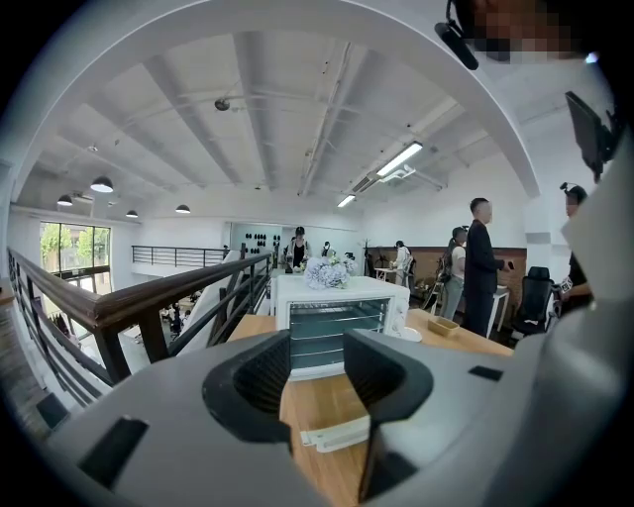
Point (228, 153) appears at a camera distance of 3.44m.
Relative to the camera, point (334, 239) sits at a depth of 6.07m.
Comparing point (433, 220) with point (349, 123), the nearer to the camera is point (349, 123).
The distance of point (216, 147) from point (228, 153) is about 0.42m.
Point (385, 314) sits 0.44m from the camera.
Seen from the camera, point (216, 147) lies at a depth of 3.06m.
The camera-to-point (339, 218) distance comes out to 6.09m.
